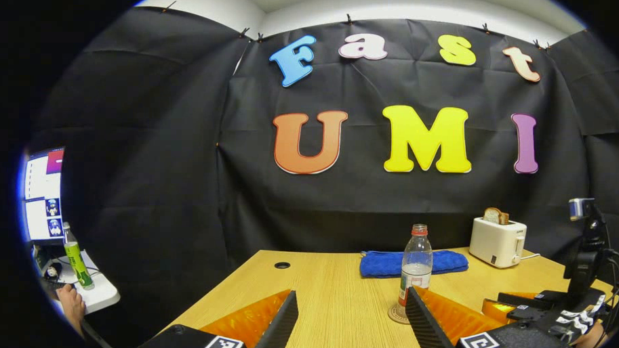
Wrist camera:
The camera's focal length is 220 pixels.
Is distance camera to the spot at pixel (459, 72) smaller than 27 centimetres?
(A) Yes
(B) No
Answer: (B)
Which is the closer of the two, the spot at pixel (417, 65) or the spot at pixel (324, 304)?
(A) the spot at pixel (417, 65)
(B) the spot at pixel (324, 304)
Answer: (B)
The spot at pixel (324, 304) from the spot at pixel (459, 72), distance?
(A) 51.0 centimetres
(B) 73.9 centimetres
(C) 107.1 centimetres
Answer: (C)
